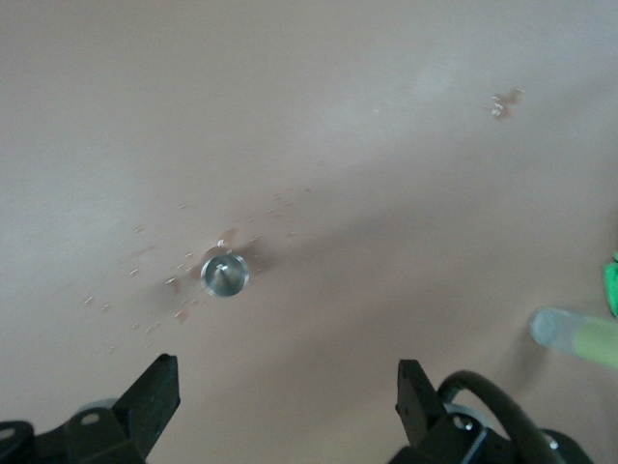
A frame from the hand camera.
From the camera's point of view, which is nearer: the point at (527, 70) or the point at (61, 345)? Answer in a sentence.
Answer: Between the point at (61, 345) and the point at (527, 70), the nearer to the camera turns out to be the point at (61, 345).
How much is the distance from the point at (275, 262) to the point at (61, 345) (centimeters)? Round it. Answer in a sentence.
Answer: The distance from the point at (275, 262) to the point at (61, 345) is 29 centimeters.
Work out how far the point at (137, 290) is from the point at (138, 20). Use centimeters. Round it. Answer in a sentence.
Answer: In the real scene, the point at (137, 290) and the point at (138, 20) are separated by 34 centimeters, point to point.
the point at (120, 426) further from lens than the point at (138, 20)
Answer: no
